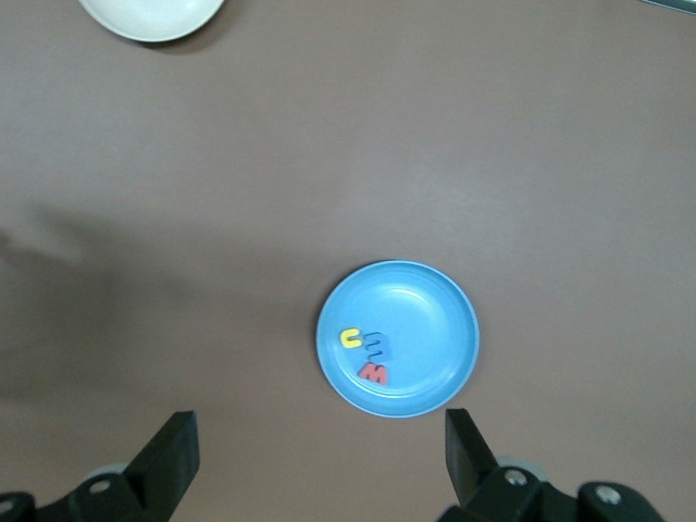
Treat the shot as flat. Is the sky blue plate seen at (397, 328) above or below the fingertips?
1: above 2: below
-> 1
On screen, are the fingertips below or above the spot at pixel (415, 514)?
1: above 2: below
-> 1
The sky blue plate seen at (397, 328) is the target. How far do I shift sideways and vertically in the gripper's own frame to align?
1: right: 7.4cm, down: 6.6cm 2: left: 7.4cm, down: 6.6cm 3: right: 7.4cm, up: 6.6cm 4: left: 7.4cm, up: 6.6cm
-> 1
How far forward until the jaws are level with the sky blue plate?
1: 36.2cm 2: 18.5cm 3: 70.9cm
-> 1
